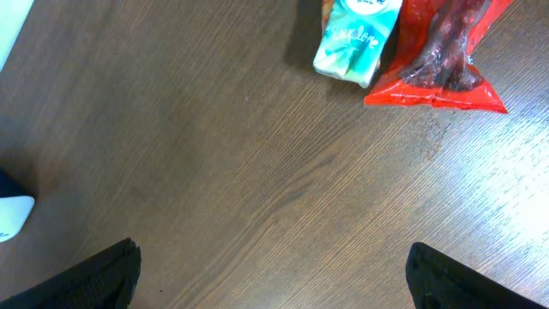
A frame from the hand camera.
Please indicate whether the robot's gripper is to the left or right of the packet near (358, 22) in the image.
left
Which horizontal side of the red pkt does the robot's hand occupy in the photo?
left
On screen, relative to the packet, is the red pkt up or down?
down
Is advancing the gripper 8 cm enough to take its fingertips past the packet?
nope
